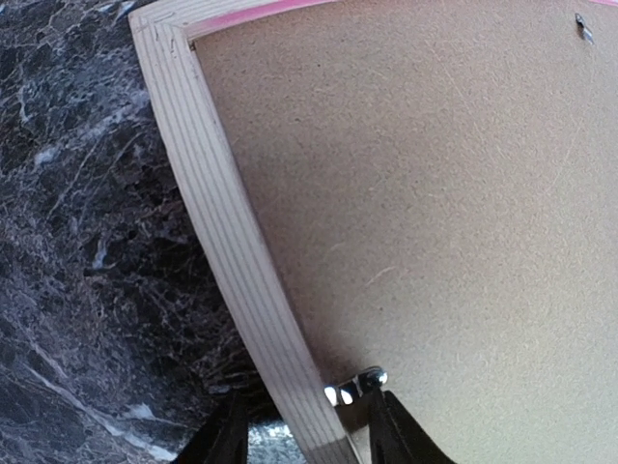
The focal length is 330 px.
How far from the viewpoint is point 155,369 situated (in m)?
0.095

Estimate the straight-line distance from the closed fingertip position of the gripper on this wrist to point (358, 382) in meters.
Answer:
0.018

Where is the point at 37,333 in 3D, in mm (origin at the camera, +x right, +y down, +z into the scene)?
(-93, 35, 87)

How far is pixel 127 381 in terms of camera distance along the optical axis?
93 millimetres

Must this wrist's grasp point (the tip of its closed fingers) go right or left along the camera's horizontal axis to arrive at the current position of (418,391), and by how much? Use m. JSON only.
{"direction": "right", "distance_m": 0.038}

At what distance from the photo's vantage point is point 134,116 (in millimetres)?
92

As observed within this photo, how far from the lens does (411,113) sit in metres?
0.096

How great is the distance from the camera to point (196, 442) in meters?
0.063

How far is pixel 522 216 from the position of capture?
0.335ft

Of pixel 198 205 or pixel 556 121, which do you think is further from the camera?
pixel 556 121

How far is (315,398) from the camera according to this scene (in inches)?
3.34

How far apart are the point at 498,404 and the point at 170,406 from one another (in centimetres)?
12.4

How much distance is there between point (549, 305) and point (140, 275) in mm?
152

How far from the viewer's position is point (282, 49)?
8.9 centimetres

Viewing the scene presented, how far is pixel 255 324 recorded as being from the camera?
8.1cm

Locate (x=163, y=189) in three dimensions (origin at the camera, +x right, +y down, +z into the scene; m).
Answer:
(-0.041, -0.013, 0.094)

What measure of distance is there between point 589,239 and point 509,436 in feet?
0.308

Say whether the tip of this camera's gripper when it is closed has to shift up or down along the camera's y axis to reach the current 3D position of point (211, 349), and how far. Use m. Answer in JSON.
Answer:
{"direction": "up", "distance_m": 0.018}

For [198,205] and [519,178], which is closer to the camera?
[198,205]

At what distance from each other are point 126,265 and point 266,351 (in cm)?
5.1

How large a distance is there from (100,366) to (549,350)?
0.571 feet

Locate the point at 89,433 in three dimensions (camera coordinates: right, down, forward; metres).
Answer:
(-0.079, 0.075, 0.091)

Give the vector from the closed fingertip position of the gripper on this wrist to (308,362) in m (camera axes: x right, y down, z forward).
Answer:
(0.000, -0.019, -0.007)

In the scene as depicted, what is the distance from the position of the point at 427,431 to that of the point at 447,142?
0.102 m
